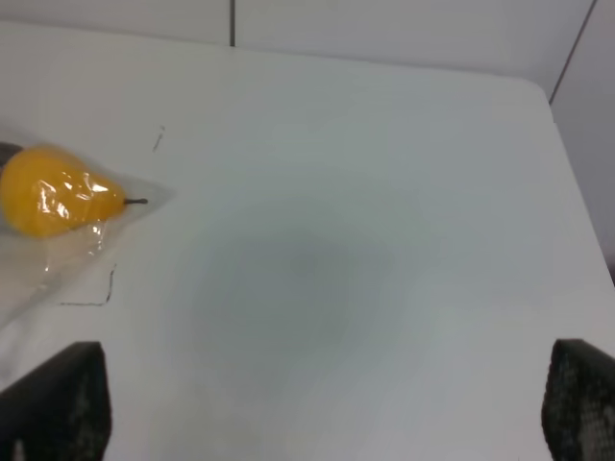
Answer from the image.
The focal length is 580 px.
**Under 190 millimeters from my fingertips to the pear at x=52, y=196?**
Nope

